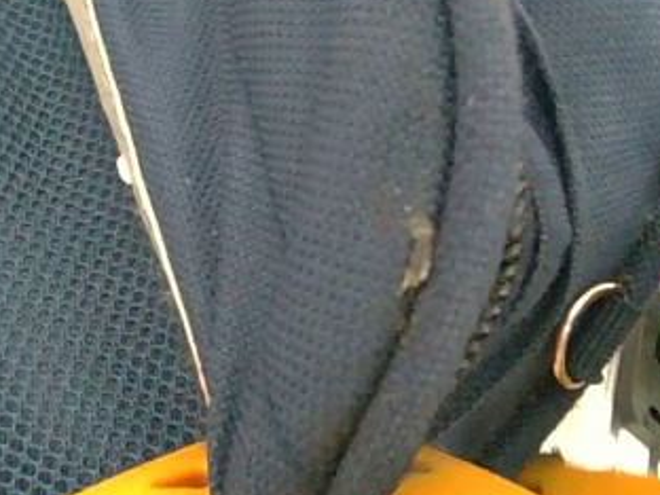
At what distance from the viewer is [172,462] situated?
8.4cm

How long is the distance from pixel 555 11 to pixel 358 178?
0.038m

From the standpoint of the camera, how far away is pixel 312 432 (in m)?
0.069

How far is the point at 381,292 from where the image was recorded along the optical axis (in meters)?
0.071

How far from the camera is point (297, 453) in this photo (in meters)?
0.069

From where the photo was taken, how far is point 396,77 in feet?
0.244

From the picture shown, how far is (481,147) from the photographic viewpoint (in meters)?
0.072

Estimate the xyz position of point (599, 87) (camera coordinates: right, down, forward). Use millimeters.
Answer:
(31, -18, 95)

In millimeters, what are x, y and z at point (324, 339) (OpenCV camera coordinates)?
(-1, 8, 73)

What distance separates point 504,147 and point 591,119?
0.088ft

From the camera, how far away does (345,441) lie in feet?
0.229

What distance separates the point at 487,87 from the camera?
7.3 cm

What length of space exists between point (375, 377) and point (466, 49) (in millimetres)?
30

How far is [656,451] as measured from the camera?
0.408m

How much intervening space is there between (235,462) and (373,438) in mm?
13

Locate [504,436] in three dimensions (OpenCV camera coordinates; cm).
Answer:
(2.2, 2.4, 11.0)
